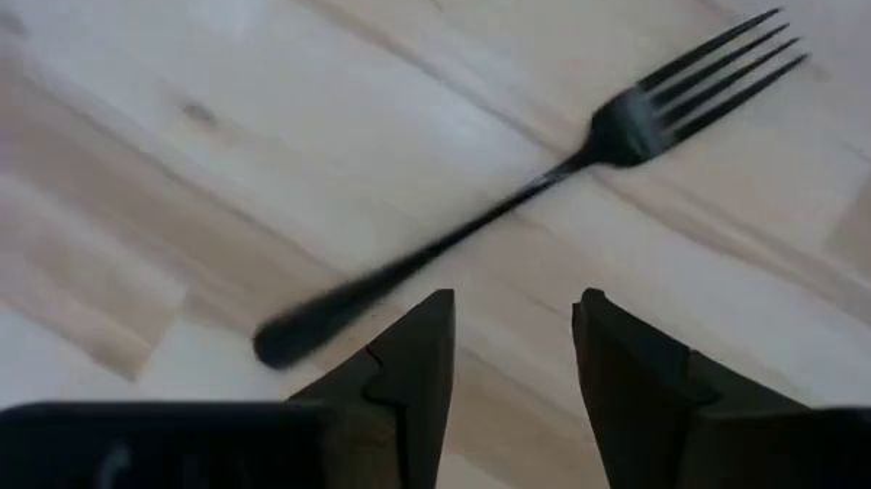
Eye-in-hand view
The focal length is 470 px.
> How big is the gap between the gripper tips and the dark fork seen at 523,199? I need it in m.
0.075
